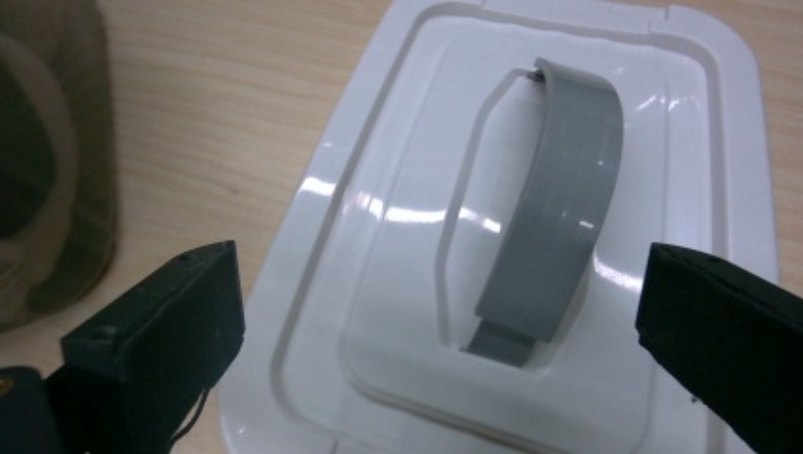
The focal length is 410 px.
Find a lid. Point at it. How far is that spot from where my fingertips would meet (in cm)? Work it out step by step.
Where the fingertips would meet: at (433, 250), depth ≈ 11.2 cm
Lid: at (379, 246), depth ≈ 16.2 cm
Ahead = object depth - fingertip depth = 16.2 - 11.2 = 5.0 cm
Right of the fingertips ≈ -1.7 cm
Down from the fingertips ≈ 0.1 cm
Distance = √(ahead² + right² + down²) = √(5.0² + (-1.7)² + 0.1²) = 5.3 cm
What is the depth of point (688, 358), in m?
0.07
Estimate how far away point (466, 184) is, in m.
0.17
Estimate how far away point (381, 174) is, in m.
0.18
